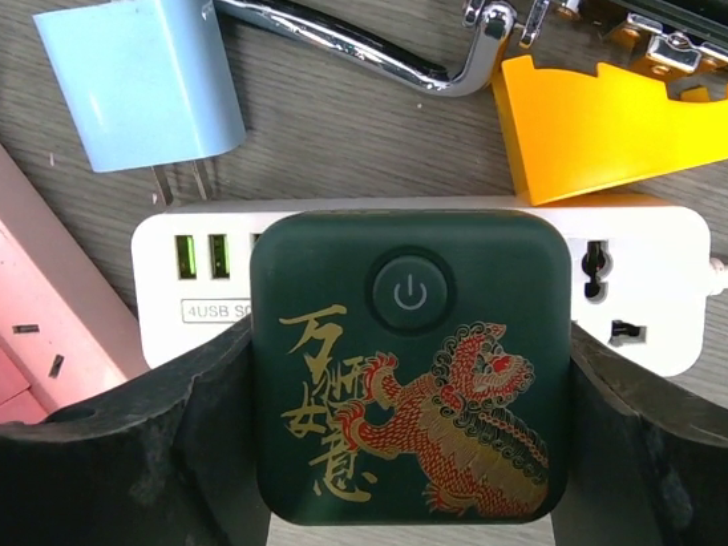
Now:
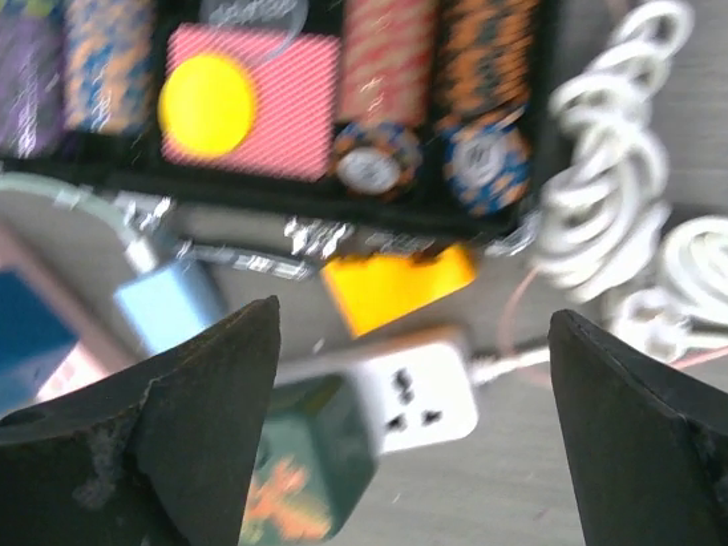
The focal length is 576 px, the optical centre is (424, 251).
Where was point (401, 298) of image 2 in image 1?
[634, 150]
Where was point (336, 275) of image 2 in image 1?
[522, 85]
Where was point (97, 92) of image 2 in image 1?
out of view
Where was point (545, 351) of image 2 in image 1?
out of view
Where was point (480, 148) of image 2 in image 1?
out of view
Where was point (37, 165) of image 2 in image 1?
out of view
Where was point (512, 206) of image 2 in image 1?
out of view
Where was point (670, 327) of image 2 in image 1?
out of view
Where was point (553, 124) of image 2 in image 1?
out of view
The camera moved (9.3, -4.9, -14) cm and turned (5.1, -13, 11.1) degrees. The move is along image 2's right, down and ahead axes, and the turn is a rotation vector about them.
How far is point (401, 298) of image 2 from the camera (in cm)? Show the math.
Match in image 1: (634, 150)
Lens distortion: small
Corrected for the turn = (634, 150) rotated by (-5.1, 13, -11.1) degrees = (771, 138)
Parallax in x = 771 - 401 = 370 px
Pixels from centre = 771 - 424 = 347 px
Depth = (focal length * move right - pixels from centre * move ahead) / parallax = (576 * 9.3 - 347 * (-14)) / 370 = (5356.8 - (-4858)) / 370 = 10214.8 / 370 = 27.6 cm
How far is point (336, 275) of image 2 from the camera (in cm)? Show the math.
Match in image 1: (522, 85)
Lens distortion: small
Corrected for the turn = (522, 85) rotated by (-5.1, 13, -11.1) degrees = (628, 102)
Parallax in x = 628 - 336 = 292 px
Pixels from centre = 628 - 424 = 204 px
Depth = (focal length * move right - pixels from centre * move ahead) / parallax = (576 * 9.3 - 204 * (-14)) / 292 = (5356.8 - (-2856)) / 292 = 8212.8 / 292 = 28.1 cm
